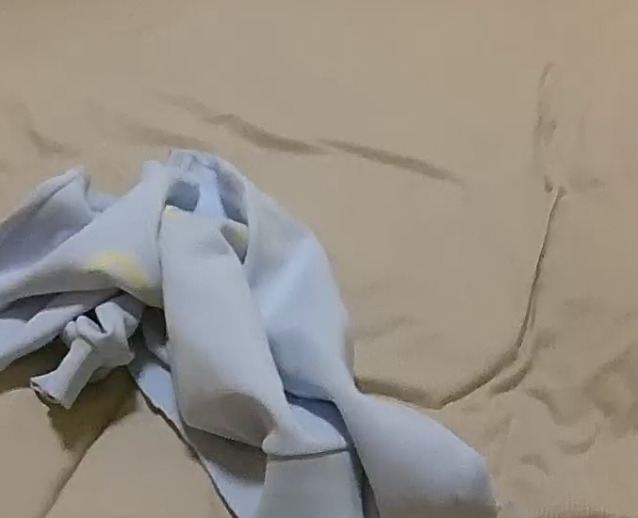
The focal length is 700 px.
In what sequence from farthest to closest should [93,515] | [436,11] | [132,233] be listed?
[436,11] → [132,233] → [93,515]

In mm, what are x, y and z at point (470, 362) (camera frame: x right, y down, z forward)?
(120, 77, 535)

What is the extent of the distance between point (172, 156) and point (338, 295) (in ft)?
0.980

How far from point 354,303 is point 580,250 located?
8.29 inches

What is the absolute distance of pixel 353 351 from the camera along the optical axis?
548 millimetres

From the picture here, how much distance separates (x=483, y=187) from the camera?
2.241 ft

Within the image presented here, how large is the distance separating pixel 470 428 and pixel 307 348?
0.450 ft

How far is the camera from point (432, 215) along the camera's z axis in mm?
662

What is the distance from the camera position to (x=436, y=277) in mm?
603

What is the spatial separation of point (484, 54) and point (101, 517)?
2.429 ft

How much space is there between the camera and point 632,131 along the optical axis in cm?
67.8

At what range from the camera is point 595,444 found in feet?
1.542

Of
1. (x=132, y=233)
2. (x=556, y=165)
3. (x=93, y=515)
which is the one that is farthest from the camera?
(x=556, y=165)

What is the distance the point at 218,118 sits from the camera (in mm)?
817

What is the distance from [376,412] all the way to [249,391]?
80 mm

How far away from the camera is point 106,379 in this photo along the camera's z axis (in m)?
0.542

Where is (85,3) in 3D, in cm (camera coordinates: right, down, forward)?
(-40.7, -49.1, 118.5)

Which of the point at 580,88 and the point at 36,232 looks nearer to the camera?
the point at 36,232

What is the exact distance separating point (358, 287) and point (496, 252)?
0.435 ft

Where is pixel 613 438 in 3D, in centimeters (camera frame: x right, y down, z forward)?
(22.1, 12.1, 47.2)

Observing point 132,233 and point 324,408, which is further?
point 132,233

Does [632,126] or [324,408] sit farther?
[632,126]

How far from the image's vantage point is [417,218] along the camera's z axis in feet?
2.171
